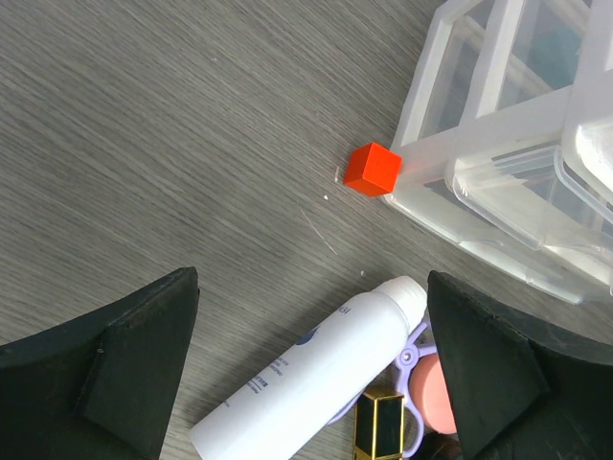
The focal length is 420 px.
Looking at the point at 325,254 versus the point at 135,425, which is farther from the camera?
the point at 325,254

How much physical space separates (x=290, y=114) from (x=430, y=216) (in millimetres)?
119

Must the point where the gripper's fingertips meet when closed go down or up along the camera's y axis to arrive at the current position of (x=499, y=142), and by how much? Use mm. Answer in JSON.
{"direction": "up", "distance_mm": 61}

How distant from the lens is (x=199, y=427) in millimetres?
203

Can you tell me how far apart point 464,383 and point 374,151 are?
0.168 meters

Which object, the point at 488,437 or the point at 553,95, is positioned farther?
the point at 553,95

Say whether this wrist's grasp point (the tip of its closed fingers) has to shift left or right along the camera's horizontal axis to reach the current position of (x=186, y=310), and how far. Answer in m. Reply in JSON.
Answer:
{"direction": "left", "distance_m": 0.042}

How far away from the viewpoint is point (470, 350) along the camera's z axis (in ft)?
0.348

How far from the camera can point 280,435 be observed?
0.655 ft

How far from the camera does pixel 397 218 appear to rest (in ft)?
0.945

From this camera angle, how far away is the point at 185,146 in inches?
9.01

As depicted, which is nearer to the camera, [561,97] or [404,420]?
[561,97]

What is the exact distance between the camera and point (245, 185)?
0.795 feet

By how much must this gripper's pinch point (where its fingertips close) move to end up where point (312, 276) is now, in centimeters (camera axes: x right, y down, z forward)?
(0.2, 1.0, 10.8)

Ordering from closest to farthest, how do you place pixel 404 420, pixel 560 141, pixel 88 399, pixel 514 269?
1. pixel 88 399
2. pixel 560 141
3. pixel 404 420
4. pixel 514 269

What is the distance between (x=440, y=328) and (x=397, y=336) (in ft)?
0.347

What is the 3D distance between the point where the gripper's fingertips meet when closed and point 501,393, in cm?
7.5

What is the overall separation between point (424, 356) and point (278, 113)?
7.29 inches

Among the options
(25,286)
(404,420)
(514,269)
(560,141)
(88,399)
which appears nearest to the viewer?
(88,399)

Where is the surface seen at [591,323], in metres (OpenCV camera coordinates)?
(0.268, 0.088, 0.377)

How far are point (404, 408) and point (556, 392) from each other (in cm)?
20.6

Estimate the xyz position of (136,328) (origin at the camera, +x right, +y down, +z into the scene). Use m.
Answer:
(-0.041, 0.024, 0.101)

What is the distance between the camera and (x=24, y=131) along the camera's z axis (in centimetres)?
19.8

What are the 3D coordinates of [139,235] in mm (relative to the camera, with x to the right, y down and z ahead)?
(-86, 3, 216)

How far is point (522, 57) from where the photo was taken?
226 mm

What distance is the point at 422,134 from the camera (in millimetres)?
273

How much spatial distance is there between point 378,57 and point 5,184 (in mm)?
235
